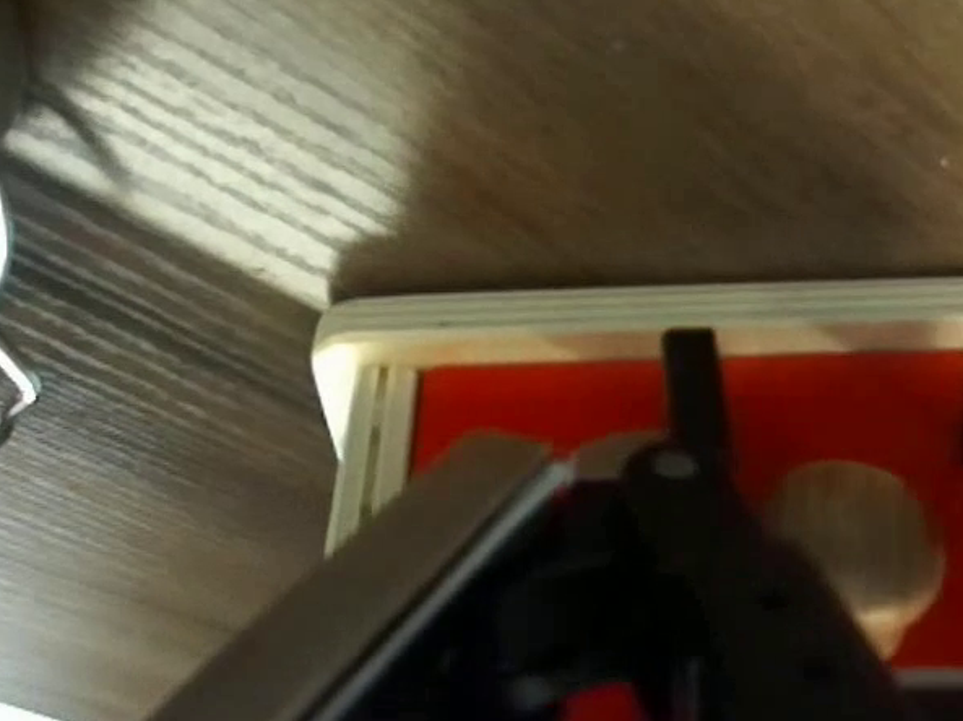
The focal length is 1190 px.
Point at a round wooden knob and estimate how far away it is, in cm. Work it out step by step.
Pixel: (842, 509)
Endpoints: (800, 466), (926, 608)
Apparent span = √((926 − 800)² + (608 − 466)²) = 190 px
Physical span ≈ 2.5 cm
Distance = focal length × physical span ÷ apparent span = 1190 × 2.5 ÷ 190 = 15.7 cm
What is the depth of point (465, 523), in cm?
11.6
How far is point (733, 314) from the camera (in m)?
0.186
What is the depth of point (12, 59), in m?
0.154
